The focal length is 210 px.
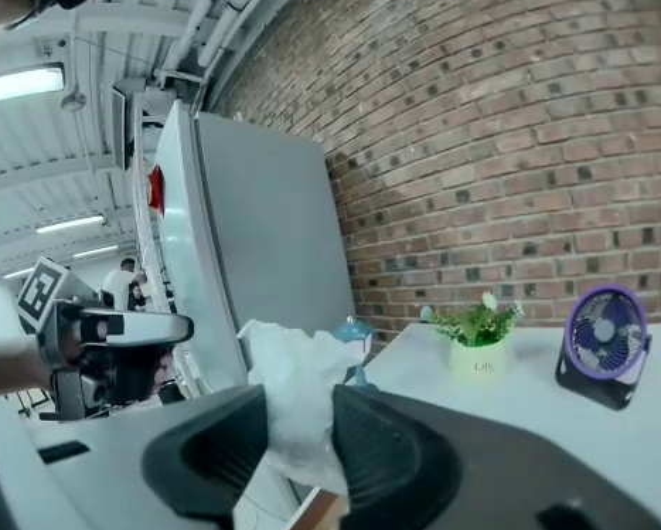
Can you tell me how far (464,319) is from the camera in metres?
0.425

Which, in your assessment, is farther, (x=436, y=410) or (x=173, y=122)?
(x=173, y=122)

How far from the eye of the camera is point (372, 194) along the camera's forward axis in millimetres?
783

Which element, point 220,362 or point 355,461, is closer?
point 355,461

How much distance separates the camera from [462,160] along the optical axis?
0.572 meters

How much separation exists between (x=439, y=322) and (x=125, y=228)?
19.775ft

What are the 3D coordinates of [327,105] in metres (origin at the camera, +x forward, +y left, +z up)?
(0.811, -0.006, 0.678)

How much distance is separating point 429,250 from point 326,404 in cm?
68.9

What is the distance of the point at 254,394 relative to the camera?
3.53 inches

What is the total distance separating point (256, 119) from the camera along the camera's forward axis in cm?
111.6

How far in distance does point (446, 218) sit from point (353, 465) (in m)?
0.703

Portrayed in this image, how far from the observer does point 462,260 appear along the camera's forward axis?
630 mm

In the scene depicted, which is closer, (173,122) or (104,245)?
(173,122)

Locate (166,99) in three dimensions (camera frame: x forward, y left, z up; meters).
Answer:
(1.171, 1.226, 1.346)

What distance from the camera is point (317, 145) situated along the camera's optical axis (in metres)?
0.792

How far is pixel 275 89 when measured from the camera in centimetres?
97.6

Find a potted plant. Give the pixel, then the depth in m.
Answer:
[473, 333], 0.411 m

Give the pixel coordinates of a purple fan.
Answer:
(602, 343)

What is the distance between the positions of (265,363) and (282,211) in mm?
559
